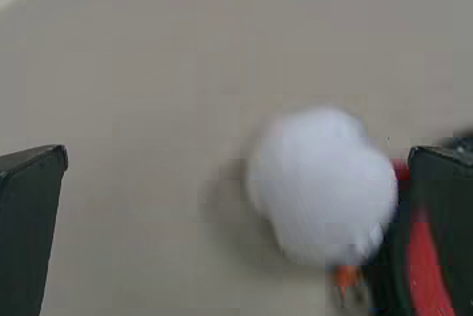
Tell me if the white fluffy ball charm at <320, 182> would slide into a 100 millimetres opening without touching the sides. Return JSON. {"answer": true}
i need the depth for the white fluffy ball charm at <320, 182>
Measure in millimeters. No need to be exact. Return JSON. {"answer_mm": 216}
